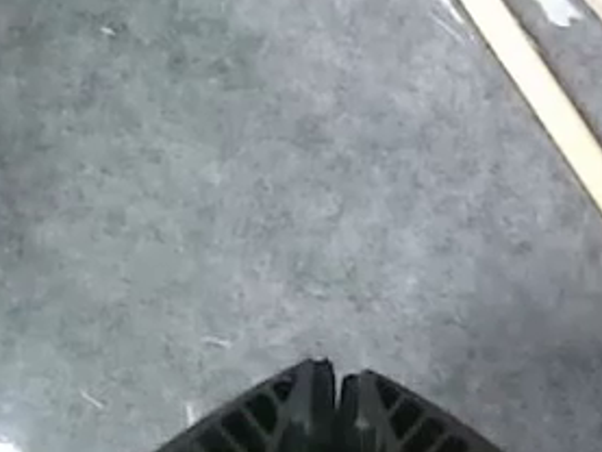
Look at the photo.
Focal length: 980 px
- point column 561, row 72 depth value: 0.166 m
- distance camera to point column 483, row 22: 0.165 m
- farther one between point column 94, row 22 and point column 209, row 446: point column 94, row 22
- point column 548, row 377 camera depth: 0.162 m
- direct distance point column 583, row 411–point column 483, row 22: 0.068 m
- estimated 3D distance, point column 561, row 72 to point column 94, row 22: 0.080 m
